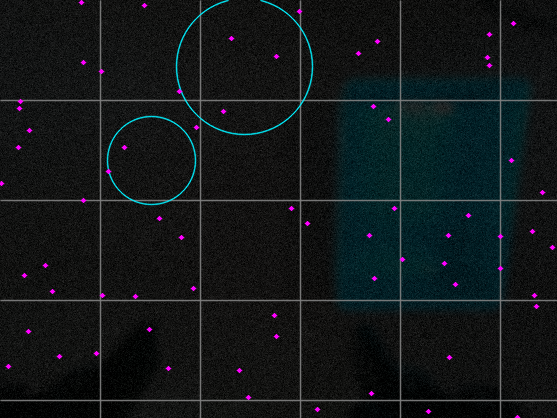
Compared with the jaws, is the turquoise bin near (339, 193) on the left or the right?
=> right
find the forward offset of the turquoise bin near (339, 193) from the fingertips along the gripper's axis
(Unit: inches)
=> 12.4 inches
